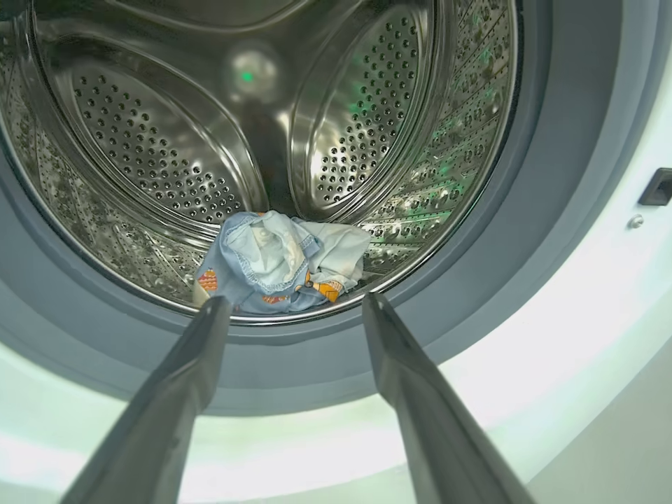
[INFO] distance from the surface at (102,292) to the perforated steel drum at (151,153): 30.0 cm.
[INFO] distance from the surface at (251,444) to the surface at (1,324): 17.5 cm.
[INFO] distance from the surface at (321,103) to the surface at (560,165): 34.2 cm.
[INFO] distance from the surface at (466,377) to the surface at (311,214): 35.4 cm.
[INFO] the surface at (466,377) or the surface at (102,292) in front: The surface at (102,292).
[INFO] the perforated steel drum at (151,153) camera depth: 44.3 cm.
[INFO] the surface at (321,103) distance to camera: 46.5 cm.
